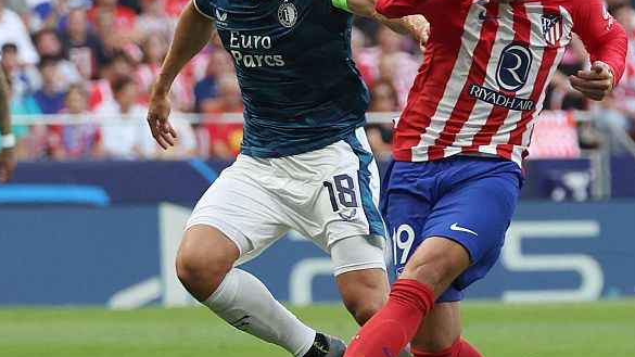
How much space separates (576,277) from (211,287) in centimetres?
2076

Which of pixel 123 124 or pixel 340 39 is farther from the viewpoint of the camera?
pixel 123 124

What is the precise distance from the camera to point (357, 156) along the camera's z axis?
612 inches

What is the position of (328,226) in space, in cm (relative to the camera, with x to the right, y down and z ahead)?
(5, 20, 1529)

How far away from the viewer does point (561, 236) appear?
35.5 metres

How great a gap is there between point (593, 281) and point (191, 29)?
20200mm

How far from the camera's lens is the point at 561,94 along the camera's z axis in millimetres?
37746

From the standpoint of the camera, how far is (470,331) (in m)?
28.0

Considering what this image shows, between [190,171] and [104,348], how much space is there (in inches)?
335

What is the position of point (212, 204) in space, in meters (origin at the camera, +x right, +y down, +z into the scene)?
(-0.44, 0.11, 15.37)

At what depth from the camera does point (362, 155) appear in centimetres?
1562

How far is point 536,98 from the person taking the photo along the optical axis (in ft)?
45.3

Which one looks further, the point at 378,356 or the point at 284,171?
the point at 284,171

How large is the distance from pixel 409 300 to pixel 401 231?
878 mm

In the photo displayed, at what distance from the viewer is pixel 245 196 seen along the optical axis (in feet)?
50.7

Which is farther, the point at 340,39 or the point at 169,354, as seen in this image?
the point at 169,354

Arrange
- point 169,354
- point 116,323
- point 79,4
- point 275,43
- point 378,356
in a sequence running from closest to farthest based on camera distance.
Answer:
point 378,356, point 275,43, point 169,354, point 116,323, point 79,4

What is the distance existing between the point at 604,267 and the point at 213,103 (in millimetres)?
4280

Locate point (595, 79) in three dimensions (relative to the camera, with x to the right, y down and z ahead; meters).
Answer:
(0.96, -0.34, 12.70)

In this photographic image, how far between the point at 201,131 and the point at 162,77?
62.3ft

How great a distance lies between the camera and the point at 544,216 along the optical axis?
35.3 metres

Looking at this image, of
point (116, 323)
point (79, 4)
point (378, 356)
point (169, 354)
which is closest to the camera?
point (378, 356)

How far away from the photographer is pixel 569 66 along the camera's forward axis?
38808mm
